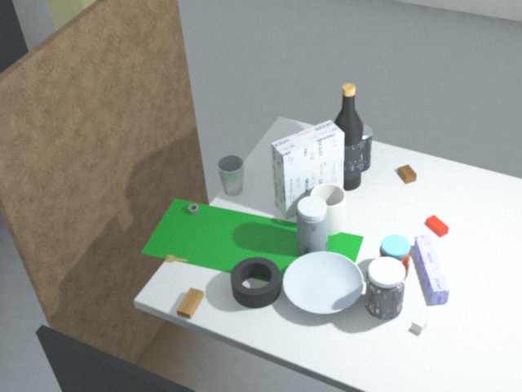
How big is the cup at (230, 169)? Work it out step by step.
True size ~ 10.7 cm
Opposite edges: (230, 154), (230, 195)
Apparent size = 195 - 154 = 41 px
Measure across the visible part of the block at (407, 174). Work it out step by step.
True size ~ 5.2 cm
Opposite edges: (401, 166), (413, 182)
Apparent size = sqrt((413 - 401)**2 + (182 - 166)**2) = 20 px
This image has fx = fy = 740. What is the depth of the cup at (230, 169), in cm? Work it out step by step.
Distance from the camera = focal length * true size / apparent size = 740 * 10.7 / 41 = 193.1 cm
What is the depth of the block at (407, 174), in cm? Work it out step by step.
Distance from the camera = focal length * true size / apparent size = 740 * 5.2 / 20 = 192.4 cm
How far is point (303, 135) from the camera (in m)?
1.77
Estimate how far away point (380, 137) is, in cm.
325.2
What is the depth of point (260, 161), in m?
2.04
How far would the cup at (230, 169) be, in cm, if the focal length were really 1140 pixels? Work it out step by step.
Distance from the camera = focal length * true size / apparent size = 1140 * 10.7 / 41 = 297.5 cm
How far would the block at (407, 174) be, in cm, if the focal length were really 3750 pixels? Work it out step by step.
Distance from the camera = focal length * true size / apparent size = 3750 * 5.2 / 20 = 975.0 cm
